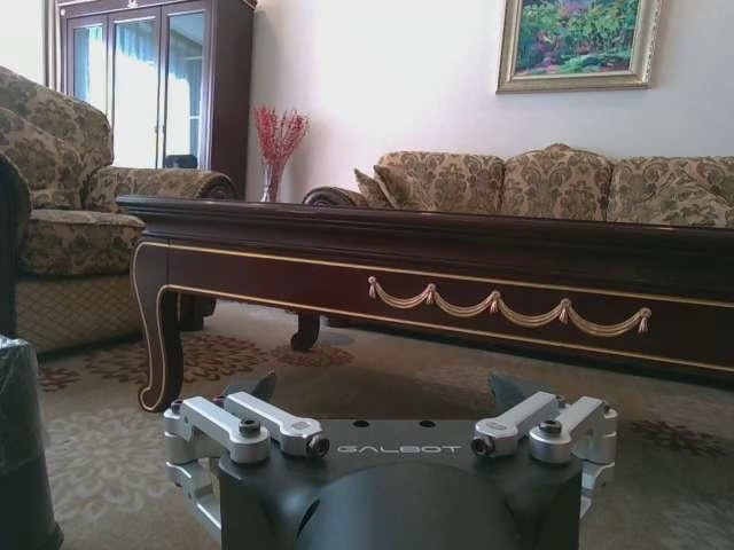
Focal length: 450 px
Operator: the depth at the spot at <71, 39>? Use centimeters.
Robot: ~349 centimeters.
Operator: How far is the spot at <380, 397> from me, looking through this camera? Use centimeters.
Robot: ~129 centimeters.
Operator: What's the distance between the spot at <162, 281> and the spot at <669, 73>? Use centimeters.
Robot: ~272 centimeters.
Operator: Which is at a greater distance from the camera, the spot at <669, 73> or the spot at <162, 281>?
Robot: The spot at <669, 73>.
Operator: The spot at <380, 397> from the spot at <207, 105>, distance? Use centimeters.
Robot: ~253 centimeters.
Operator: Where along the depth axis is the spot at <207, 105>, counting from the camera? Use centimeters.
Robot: ~301 centimeters.
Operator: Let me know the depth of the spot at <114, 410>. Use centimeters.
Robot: ~107 centimeters.
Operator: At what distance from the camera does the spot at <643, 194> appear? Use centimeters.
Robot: ~213 centimeters.
